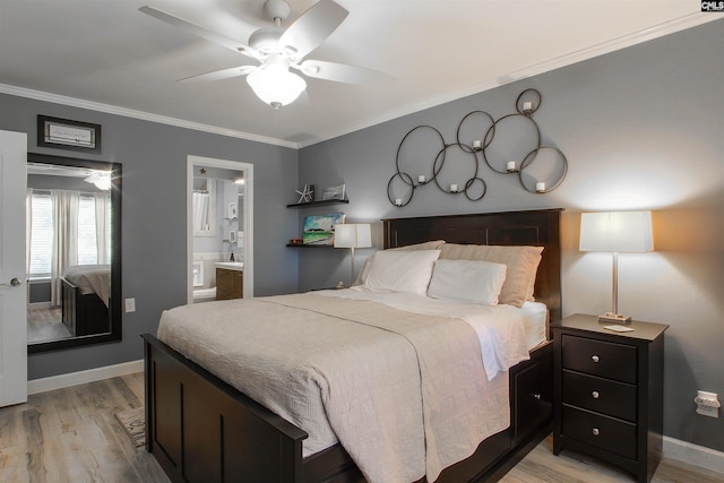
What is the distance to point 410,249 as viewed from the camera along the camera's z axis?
3.36m

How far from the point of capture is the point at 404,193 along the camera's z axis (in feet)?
12.5

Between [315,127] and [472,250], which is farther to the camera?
[315,127]

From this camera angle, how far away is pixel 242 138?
4566 mm

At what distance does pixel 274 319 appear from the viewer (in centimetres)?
203

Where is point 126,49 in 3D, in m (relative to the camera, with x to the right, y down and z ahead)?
(-1.55, -1.26, 2.51)

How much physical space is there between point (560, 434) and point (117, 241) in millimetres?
3955

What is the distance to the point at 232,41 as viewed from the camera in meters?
1.83

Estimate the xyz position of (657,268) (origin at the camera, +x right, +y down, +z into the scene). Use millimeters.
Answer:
(1792, 164, 2320)

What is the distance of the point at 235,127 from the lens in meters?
4.32

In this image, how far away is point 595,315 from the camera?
2572 millimetres

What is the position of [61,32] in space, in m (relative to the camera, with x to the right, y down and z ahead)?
(-1.82, -1.27, 2.32)

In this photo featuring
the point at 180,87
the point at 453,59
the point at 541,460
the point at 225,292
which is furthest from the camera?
the point at 225,292

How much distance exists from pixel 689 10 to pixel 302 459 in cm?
294

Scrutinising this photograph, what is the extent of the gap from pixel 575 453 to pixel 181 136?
4.39m

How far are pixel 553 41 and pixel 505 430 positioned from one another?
238 centimetres

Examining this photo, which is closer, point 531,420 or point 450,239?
point 531,420

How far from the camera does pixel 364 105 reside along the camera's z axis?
3654 mm

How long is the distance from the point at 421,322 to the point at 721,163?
190cm

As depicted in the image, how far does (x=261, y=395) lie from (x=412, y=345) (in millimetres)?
639

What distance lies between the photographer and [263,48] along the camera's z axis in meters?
1.94

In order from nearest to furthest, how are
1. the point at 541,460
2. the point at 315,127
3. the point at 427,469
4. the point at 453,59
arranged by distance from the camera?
the point at 427,469
the point at 541,460
the point at 453,59
the point at 315,127

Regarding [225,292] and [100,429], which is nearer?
[100,429]
